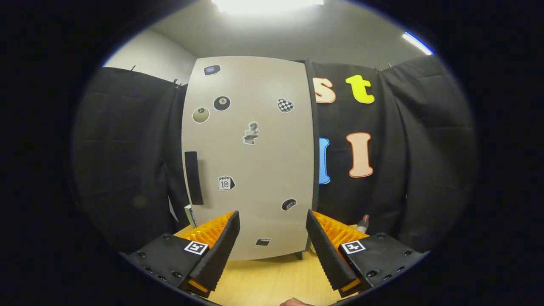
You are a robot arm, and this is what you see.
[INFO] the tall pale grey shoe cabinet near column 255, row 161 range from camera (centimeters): 29.1
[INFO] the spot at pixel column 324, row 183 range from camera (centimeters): 68.3
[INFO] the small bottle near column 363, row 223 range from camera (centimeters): 49.5
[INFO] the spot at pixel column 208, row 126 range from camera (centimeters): 26.0
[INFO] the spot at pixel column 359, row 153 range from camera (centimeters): 65.3
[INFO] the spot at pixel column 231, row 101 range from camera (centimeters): 26.7
